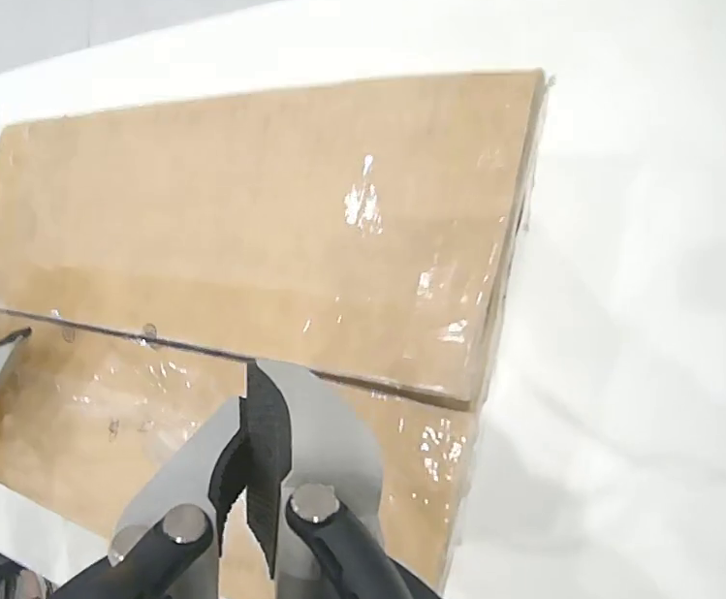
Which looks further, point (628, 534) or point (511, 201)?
point (628, 534)

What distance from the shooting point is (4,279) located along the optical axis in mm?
276

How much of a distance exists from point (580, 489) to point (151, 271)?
29.2 centimetres

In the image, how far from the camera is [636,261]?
0.33 metres

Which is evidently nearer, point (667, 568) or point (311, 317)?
point (311, 317)

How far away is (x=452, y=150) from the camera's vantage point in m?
0.20

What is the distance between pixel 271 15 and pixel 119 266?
305mm

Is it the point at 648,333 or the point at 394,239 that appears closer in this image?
the point at 394,239

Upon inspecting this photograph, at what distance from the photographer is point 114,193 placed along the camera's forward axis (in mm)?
253

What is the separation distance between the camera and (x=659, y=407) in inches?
12.13

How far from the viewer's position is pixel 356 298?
0.20m

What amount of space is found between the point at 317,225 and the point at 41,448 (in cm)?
22.1

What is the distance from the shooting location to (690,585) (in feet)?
0.94

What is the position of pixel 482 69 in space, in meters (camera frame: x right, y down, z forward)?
(0.080, -0.156, 0.368)

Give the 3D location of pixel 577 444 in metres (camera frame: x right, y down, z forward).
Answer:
(0.135, 0.095, 0.315)

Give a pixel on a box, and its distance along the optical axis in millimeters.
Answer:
[278, 224], 217 millimeters

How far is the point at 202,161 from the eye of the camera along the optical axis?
0.776ft

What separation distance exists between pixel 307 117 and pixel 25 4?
1.80m
